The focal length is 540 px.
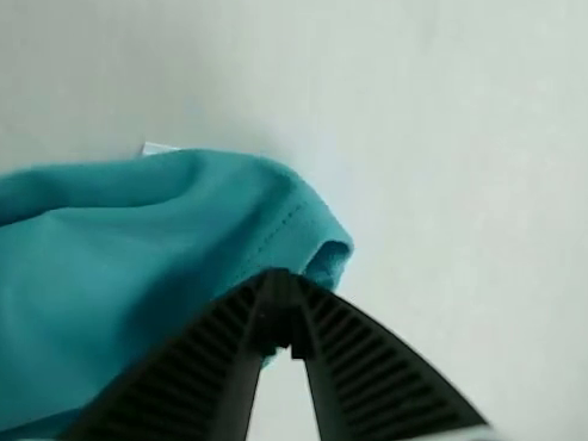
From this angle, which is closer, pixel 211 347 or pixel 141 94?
pixel 211 347

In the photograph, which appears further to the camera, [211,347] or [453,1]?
[453,1]

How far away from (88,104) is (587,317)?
6.17 inches

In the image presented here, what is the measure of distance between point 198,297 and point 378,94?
2.84 inches

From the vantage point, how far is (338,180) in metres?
0.151

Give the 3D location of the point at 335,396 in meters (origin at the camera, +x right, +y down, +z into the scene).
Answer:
(0.007, 0.029, 0.090)

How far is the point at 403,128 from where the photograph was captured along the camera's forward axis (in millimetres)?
147

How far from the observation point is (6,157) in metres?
0.151

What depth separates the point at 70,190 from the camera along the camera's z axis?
138 mm

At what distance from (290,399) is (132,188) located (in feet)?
0.266

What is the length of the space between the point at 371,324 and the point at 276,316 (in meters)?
0.022

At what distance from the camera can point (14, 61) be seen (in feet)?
0.474

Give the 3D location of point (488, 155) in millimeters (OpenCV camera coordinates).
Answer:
(55, -18, 149)

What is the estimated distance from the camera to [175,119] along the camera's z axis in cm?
14.8

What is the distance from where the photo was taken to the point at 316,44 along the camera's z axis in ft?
0.466

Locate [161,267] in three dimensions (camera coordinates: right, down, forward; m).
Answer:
(-0.034, 0.012, 0.139)

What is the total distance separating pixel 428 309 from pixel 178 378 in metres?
0.090

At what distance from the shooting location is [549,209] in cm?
15.3

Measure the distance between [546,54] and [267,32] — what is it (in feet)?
0.246

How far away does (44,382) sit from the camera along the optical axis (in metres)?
0.133

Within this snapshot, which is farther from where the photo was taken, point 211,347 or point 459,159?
point 459,159
